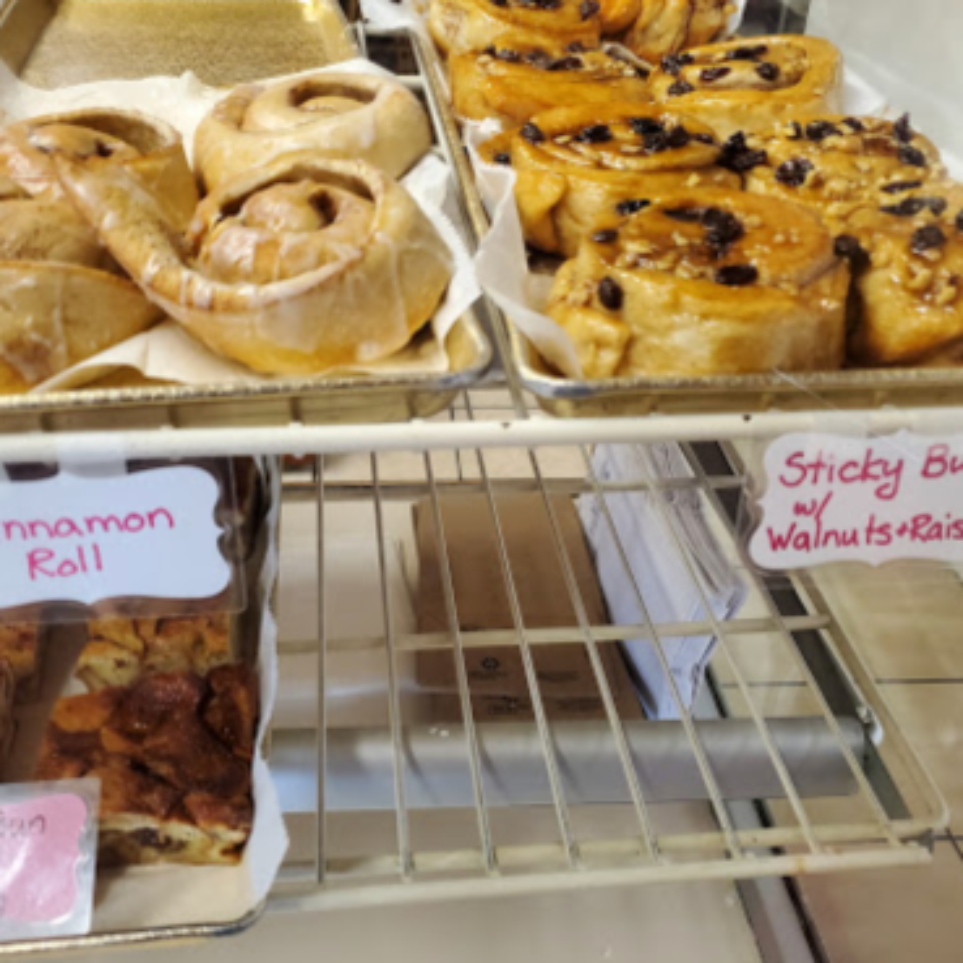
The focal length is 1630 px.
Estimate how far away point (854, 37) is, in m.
0.780
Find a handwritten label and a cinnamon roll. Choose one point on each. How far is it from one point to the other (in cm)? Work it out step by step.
Handwritten label: pixel (74, 538), depth ≈ 51.7 cm
Cinnamon roll: pixel (283, 259), depth ≈ 53.8 cm
Difference across the image ≈ 11.2 cm
Depth difference = 53.8 - 51.7 = 2.1 cm
Straight-line distance = √(difference across the image² + depth difference²) = √(11.2² + 2.1²) = 11.4 cm
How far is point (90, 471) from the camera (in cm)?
50.1
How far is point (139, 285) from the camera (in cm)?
54.6
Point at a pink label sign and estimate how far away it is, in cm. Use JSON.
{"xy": [888, 497], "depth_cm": 52.5}
